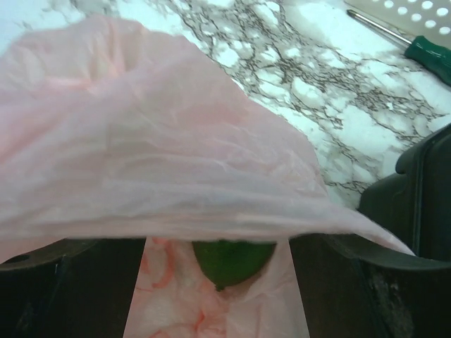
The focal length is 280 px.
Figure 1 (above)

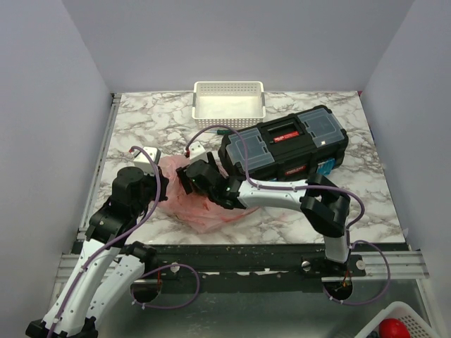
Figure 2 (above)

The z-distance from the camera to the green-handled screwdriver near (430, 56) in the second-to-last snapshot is 27.2 cm.
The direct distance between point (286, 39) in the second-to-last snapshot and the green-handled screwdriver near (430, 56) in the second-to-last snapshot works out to 14.3 cm.
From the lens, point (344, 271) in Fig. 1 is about 7.6 cm away.
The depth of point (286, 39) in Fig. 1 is 29.3 cm.
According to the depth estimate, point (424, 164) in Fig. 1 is 14.8 cm from the camera.
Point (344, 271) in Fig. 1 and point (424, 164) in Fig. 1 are 10.8 cm apart.
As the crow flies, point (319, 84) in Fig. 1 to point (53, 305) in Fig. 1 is 28.1 cm.
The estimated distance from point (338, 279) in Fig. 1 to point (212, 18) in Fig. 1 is 29.8 cm.
